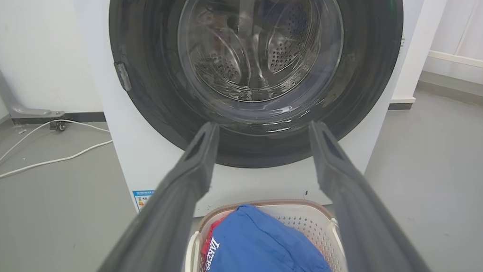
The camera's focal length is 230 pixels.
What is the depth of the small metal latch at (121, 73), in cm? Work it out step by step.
True size ≈ 4.8 cm
Endpoints: (118, 62), (128, 90)
Apparent size = √((128 - 118)² + (90 - 62)²) = 30 px
Depth = focal length · true size / apparent size = 230 · 4.8 / 30 = 36.8 cm
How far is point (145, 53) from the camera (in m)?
0.385
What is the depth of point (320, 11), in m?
0.430
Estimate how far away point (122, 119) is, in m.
0.459
